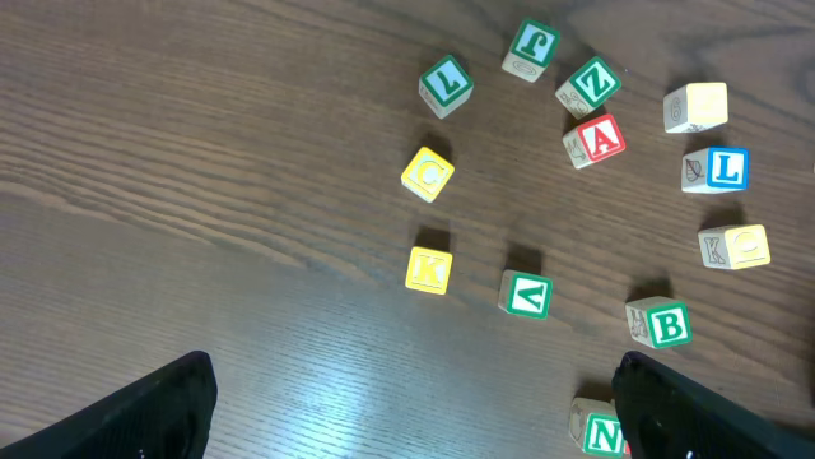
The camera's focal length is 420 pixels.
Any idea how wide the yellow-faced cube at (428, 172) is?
0.030 m.
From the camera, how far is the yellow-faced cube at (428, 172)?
0.304 m.
